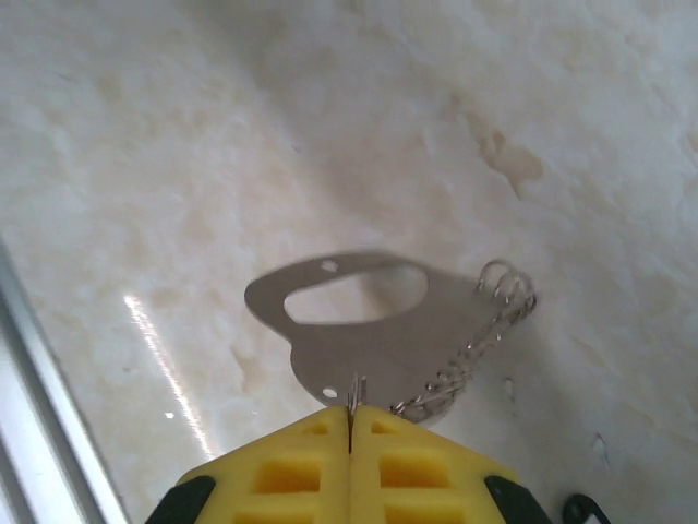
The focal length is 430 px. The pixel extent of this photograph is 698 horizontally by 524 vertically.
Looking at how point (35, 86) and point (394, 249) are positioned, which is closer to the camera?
point (394, 249)

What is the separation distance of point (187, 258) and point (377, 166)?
0.400ft

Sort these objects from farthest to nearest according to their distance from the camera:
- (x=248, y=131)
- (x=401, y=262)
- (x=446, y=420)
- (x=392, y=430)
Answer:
(x=248, y=131) > (x=401, y=262) > (x=446, y=420) > (x=392, y=430)

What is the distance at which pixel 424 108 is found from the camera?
26.2 cm

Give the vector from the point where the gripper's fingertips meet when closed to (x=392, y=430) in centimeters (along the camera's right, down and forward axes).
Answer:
(0.7, -0.5, -1.5)

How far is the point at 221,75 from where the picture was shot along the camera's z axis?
0.890 feet

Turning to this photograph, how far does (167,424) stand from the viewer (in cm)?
22.1

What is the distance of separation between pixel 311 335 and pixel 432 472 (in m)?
0.164

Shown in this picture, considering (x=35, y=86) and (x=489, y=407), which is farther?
(x=35, y=86)

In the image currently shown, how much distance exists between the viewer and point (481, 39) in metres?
0.273

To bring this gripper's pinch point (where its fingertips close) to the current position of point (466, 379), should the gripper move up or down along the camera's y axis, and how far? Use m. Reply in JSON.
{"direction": "down", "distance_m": 0.023}

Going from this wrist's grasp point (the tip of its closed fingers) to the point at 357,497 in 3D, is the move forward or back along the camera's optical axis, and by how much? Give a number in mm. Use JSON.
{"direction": "back", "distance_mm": 34}

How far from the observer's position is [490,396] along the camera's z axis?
22.0 centimetres

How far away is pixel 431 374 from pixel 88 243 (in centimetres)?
20.7

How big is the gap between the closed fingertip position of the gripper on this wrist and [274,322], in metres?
0.145

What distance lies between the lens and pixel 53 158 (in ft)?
0.853

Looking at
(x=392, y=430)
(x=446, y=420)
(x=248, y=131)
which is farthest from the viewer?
(x=248, y=131)

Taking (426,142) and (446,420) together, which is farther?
(426,142)

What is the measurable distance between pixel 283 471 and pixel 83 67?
0.308m

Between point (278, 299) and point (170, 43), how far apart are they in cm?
18.7

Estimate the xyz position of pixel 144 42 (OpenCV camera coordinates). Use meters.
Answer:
(-0.135, -0.148, 0.280)

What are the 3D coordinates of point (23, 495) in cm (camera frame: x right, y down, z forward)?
(-16.4, 11.5, 21.4)

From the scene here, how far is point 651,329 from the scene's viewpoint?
8.90 inches

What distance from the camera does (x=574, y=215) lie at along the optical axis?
24.3 cm

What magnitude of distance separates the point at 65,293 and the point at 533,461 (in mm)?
266

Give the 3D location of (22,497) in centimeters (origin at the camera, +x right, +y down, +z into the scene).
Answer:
(-16.4, 11.6, 21.4)

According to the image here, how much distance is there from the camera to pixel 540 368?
22.3 centimetres
